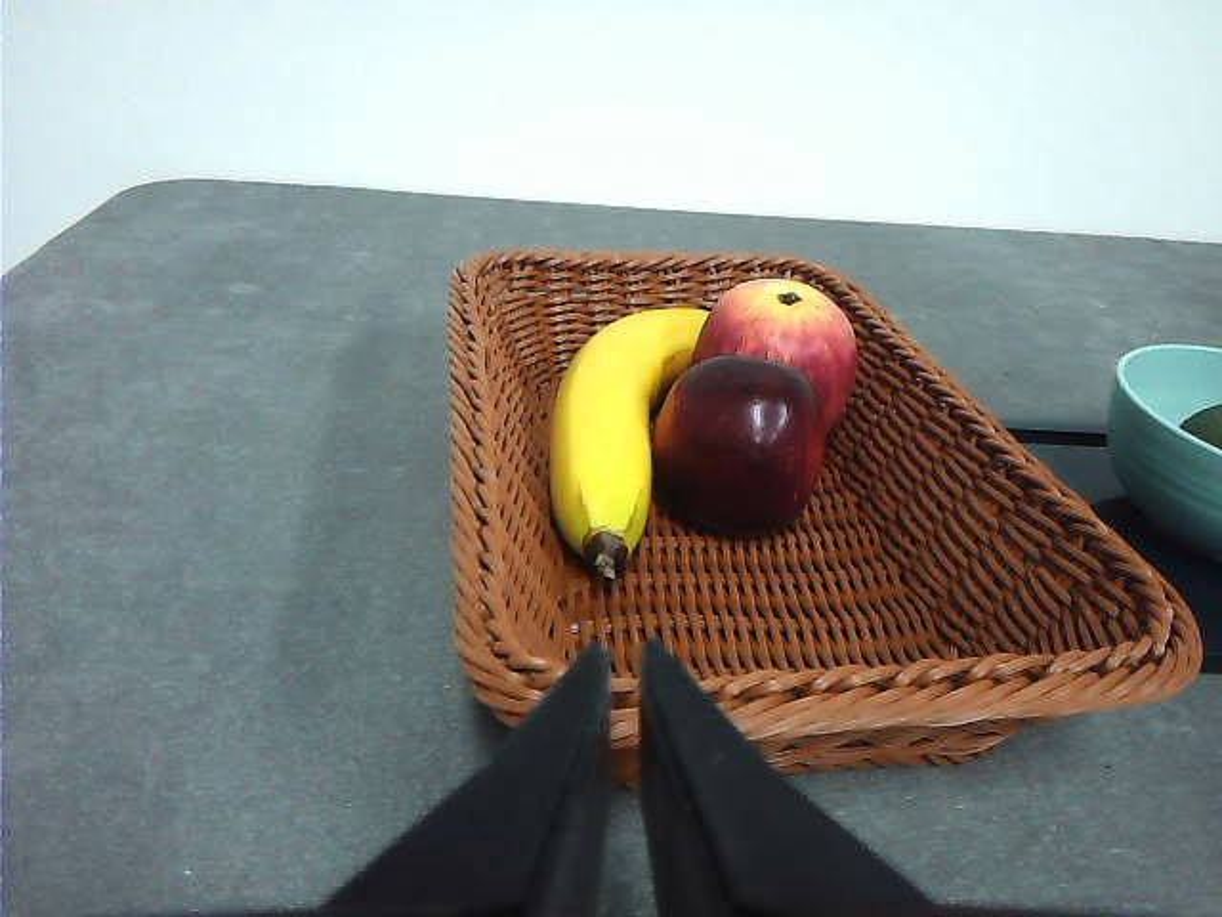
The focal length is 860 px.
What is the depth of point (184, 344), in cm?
44.1
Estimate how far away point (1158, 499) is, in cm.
34.8
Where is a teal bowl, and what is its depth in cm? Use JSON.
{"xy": [1169, 469], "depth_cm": 33.6}
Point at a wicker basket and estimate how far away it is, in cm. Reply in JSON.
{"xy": [948, 602], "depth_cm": 29.7}
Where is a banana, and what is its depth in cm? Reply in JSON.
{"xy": [625, 367], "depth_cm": 35.2}
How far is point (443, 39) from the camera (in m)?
0.624
